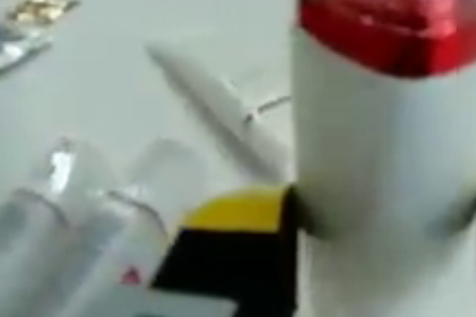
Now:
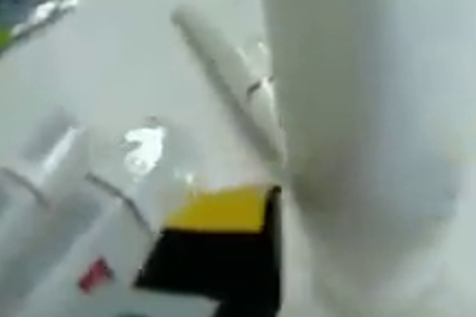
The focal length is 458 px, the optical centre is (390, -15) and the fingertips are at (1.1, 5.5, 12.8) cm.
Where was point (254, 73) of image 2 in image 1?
[246, 105]
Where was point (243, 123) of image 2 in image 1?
[232, 148]
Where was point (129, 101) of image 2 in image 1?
[119, 131]
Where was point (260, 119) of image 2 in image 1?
[258, 147]
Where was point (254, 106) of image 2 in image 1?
[253, 137]
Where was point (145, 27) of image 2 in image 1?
[121, 63]
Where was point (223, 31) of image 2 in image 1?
[207, 67]
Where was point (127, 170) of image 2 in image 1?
[149, 187]
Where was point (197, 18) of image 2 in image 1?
[176, 54]
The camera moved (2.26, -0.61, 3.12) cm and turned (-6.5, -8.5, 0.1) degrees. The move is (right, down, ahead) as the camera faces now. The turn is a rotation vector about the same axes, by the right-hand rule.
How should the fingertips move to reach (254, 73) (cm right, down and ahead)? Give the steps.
Same point in image 1: (246, 105)
Lens distortion: significant, but it mostly cancels in the depth
Without the rotation = (246, 105) rotated by (6.5, 8.5, -0.1) degrees = (320, 48)
Disparity in x = 320 − 254 = 66 px
Pixels from centre = 320 − 390 = -70 px
Depth = (focal length × move right − pixels from centre × move ahead) ÷ disparity = (458 × 2.26 − (-70) × 3.12) ÷ 66 = (1035.08 − (-218.4)) ÷ 66 = 1253.48 ÷ 66 = 19.0 cm
Right of the camera ≈ -5.9 cm
Down from the camera ≈ 3.8 cm
From the fingertips = (right, down, depth) − fingertips = (-5.9, 3.8, 19.0) − (1.1, 5.5, 12.8) = (-7.0, -1.7, 6.2) cm
If I closed now, would that point be between the fingertips? no
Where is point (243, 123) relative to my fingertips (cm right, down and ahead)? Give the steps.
Same point in image 1: (232, 148)
Lens distortion: significant, but it mostly cancels in the depth
Without the rotation = (232, 148) rotated by (6.5, 8.5, -0.1) degrees = (309, 87)
Disparity in x = 309 − 243 = 66 px
Pixels from centre = 309 − 390 = -81 px
Depth = (focal length × move right − pixels from centre × move ahead) ÷ disparity = (458 × 2.26 − (-81) × 3.12) ÷ 66 = (1035.08 − (-252.72)) ÷ 66 = 1287.8 ÷ 66 = 19.5 cm
Right of the camera ≈ -6.7 cm
Down from the camera ≈ 6.3 cm
From the fingertips = (right, down, depth) − fingertips = (-6.7, 6.3, 19.5) − (1.1, 5.5, 12.8) = (-7.8, 0.8, 6.7) cm
If I closed now, would that point be between the fingertips? no
